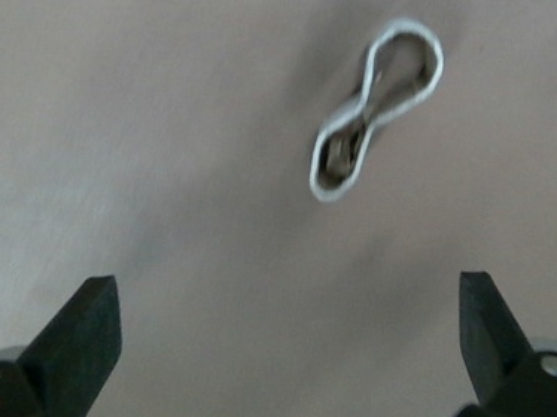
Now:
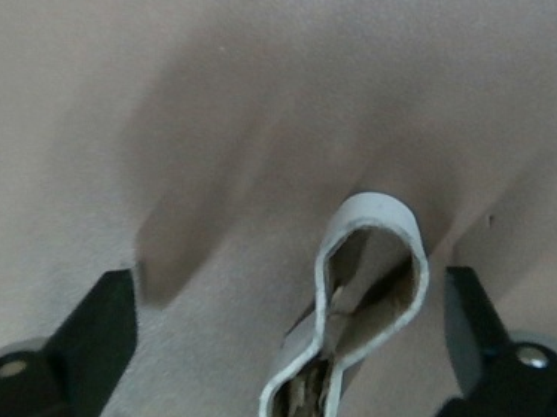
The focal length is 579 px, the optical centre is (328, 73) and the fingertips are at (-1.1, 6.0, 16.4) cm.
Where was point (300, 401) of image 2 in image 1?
[337, 152]
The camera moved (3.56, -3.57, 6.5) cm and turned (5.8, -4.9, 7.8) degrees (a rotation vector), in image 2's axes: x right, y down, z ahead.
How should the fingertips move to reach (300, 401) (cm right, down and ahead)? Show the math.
In image 1: (337, 152)
Lens distortion: small
Without the rotation = (337, 152) rotated by (-5.8, 4.9, -7.8) degrees = (402, 208)
Parallax in y = 208 − 401 = -193 px
Pixels from centre = 208 − 73 = 135 px
Depth = (focal length × move down − pixels from centre × move ahead) / parallax = (579 × (-3.57) − 135 × 6.5) / (-193) = (-2067.03 − 877.5) / (-193) = -2944.53 / (-193) = 15.3 cm
Right of the camera = (x − centre x) × depth / focal length = (300 − 328) × 15.3 / 579 = -0.7 cm
Down from the camera = (y − centre y) × depth / focal length = (401 − 73) × 15.3 / 579 = 8.7 cm
Offset = (right, down, depth) − fingertips = (-0.7, 8.7, 15.3) − (-1.1, 6.0, 16.4) = (0.4, 2.7, -1.1) cm
Between the fingers? no
